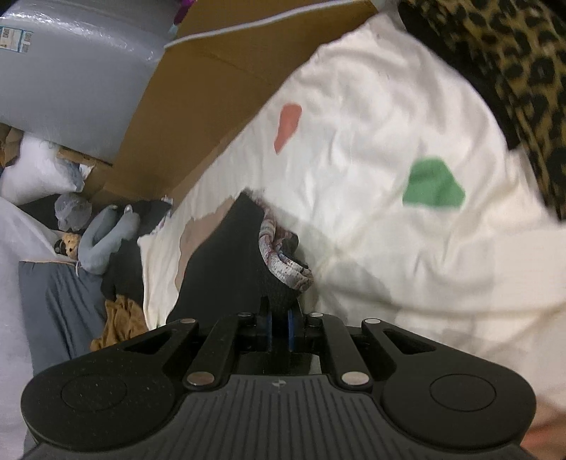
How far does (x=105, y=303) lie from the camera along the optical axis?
2.226ft

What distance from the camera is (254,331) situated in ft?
0.303

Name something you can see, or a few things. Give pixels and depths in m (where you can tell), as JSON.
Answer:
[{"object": "cream printed bedsheet", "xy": [371, 117], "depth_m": 0.242}, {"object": "black garment", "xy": [226, 262]}, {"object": "mottled waistband", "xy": [279, 258]}]

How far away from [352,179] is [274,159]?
0.154 metres

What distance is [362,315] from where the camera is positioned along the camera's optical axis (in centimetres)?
19.9

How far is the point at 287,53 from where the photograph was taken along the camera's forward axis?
1.228 feet

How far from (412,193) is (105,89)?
67.9 cm

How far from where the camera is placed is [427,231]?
176 millimetres

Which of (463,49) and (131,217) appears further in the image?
(131,217)

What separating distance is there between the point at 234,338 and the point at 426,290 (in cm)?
14.0

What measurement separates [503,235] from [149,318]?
714mm

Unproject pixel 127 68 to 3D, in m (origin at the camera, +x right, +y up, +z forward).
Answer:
(-0.347, 0.388, 0.428)

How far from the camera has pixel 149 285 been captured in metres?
0.649

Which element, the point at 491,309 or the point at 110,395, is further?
the point at 491,309

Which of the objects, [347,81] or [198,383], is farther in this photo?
[347,81]

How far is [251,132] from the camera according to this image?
44.9cm

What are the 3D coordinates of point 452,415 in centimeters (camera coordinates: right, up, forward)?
(3.7, -3.8, 3.8)

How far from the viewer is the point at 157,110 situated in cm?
50.2
